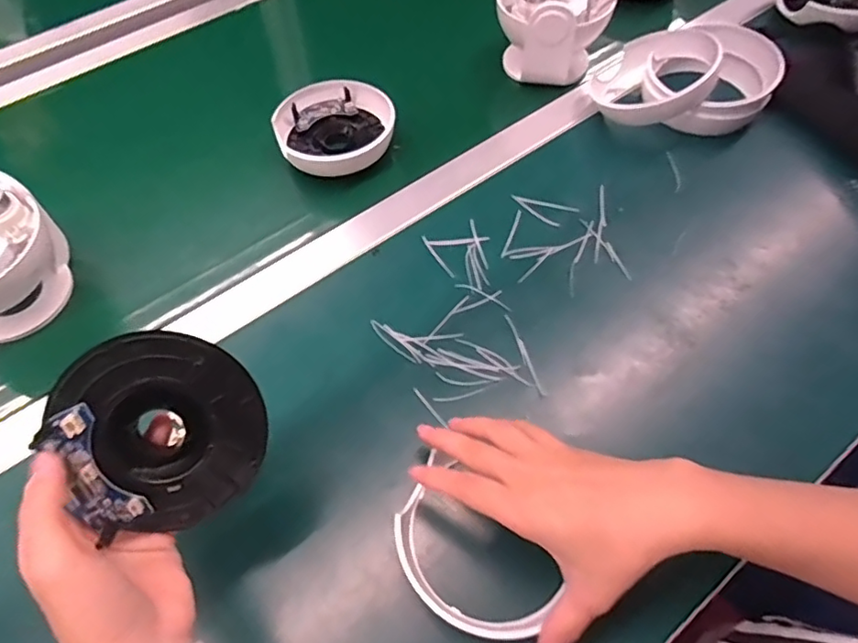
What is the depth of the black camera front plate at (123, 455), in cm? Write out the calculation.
Edge pixels: (68, 508), (260, 391)
Physical size: about 11.2 cm
Apparent size = sqrt((260 - 68)^2 + (508 - 391)^2) = 225 px
Focal length: about 580 px
Depth = focal length * physical size / apparent size = 580 * 11.2 / 225 = 28.9 cm
